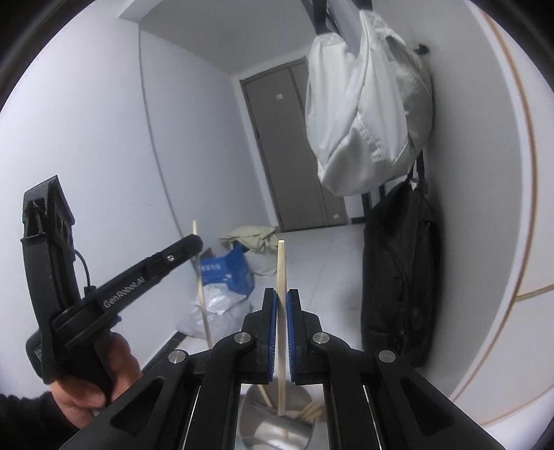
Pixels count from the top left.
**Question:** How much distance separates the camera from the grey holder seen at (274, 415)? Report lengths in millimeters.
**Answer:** 205 millimeters

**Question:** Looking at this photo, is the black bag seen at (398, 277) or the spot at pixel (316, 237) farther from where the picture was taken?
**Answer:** the spot at pixel (316, 237)

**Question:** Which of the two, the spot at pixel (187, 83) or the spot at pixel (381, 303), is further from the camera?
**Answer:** the spot at pixel (187, 83)

